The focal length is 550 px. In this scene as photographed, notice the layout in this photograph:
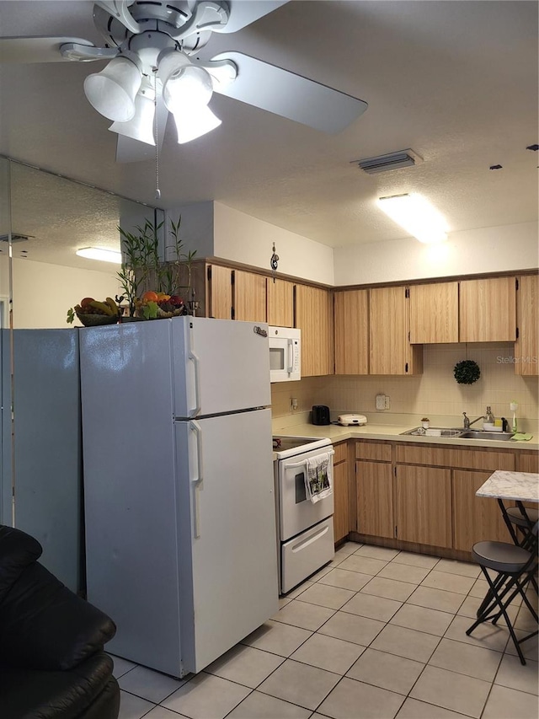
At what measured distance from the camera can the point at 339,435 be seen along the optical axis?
4.37 m

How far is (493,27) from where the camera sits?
171cm

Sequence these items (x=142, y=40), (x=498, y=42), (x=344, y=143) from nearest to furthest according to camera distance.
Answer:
(x=142, y=40)
(x=498, y=42)
(x=344, y=143)

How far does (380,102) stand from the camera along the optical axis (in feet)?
7.23

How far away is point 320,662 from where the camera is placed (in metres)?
2.74

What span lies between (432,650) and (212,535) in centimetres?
129

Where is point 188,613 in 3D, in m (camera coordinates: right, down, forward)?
(-0.38, 1.18, 2.57)

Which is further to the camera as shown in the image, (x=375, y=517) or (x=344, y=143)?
(x=375, y=517)

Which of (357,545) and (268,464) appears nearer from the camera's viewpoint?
(268,464)

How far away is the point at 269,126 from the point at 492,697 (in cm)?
267

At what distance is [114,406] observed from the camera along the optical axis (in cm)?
285

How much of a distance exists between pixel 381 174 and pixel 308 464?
6.16 feet

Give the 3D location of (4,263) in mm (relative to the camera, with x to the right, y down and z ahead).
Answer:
(-1339, -485, 2795)

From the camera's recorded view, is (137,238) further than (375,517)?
No

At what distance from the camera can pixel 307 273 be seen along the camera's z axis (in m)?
4.53

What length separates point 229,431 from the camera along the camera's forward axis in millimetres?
2826

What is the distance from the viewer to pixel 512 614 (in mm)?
3197

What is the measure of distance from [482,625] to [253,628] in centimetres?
128

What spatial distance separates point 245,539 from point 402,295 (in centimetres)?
263

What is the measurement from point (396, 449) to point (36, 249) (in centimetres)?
291

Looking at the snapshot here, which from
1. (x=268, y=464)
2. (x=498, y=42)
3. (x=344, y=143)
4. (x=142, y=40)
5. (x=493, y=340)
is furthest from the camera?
(x=493, y=340)

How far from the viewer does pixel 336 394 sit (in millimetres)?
5336

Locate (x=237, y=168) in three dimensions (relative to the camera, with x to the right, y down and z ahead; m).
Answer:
(-0.17, -1.01, 2.91)
